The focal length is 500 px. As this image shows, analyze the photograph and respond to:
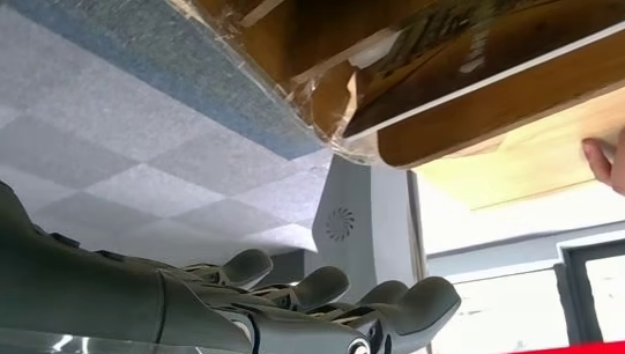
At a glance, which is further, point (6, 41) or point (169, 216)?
point (169, 216)

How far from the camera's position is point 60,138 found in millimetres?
1960

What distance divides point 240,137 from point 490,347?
259.5 centimetres

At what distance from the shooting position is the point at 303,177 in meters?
2.29

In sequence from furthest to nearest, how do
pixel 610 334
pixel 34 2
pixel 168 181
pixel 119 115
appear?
pixel 610 334 > pixel 168 181 > pixel 119 115 > pixel 34 2

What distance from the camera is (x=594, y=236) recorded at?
9.768 feet

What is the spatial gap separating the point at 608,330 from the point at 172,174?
2.83m

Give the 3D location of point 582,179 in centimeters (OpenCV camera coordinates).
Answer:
(28.1, 0.3, 51.0)

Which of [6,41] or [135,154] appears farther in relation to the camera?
[135,154]

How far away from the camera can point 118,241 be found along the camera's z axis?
316.5cm

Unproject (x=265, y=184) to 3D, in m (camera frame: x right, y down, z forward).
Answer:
(-0.222, 0.034, 2.350)

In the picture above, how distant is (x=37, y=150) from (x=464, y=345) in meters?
3.05

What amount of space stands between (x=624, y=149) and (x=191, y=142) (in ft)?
5.75

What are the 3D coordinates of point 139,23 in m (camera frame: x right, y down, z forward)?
(-0.477, -0.422, 1.367)

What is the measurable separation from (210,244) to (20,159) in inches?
52.08

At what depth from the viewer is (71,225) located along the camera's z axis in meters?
2.90

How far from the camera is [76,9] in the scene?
4.337 ft

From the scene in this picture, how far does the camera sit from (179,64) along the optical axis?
153.0cm

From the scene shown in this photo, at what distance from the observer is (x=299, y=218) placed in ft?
9.04

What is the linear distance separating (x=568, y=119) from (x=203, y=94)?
4.684 feet

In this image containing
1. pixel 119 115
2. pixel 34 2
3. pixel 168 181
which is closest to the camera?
pixel 34 2

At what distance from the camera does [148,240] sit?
3129 mm
